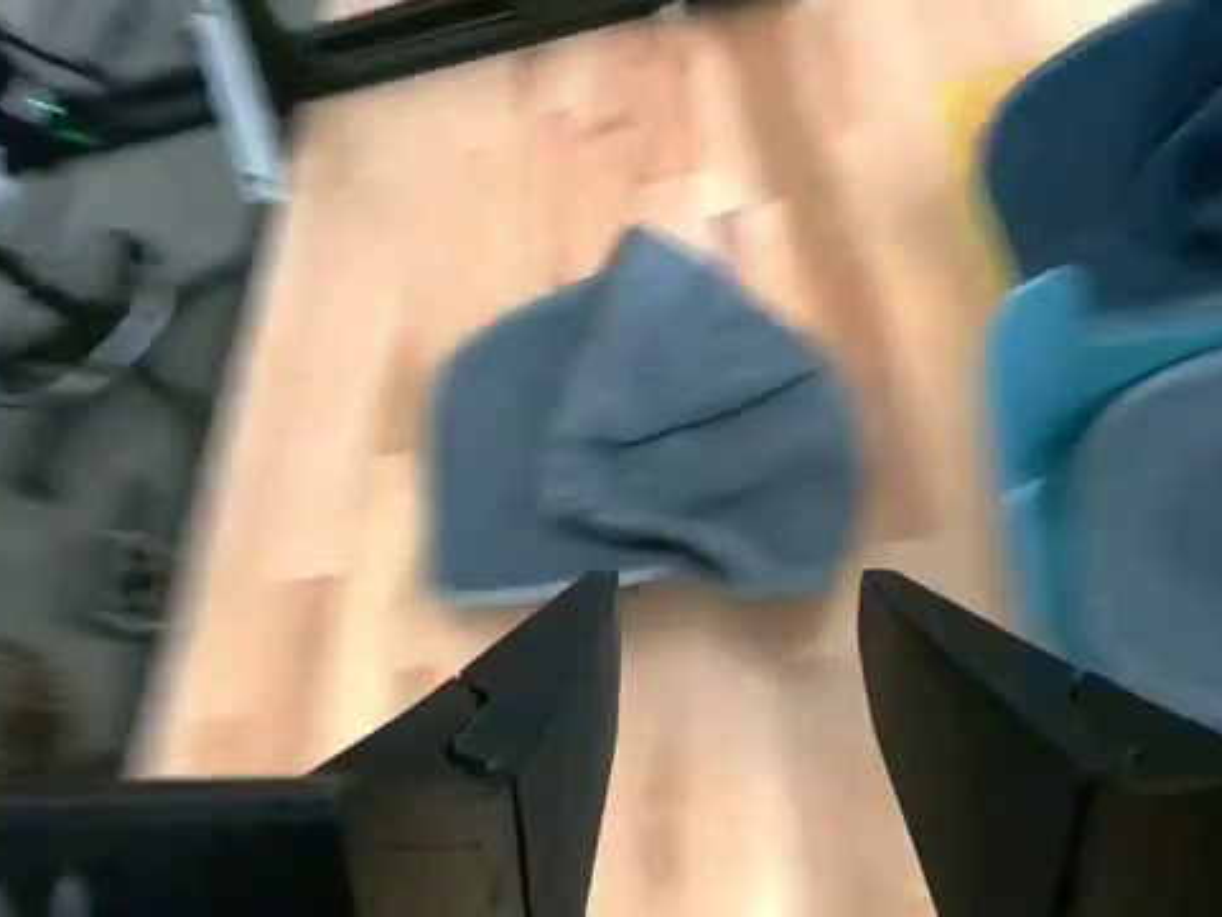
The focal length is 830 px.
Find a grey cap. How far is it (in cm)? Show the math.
Pixel: (640, 452)
Endpoints: (430, 414), (848, 409)
Apparent size = sqrt((848 - 430)^2 + (414 - 409)^2) = 418 px
True size ≈ 22.1 cm
Distance from the camera = focal length * true size / apparent size = 830 * 22.1 / 418 = 43.9 cm
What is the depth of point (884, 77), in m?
0.532
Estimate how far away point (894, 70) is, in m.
0.534
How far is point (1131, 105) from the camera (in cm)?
38.5
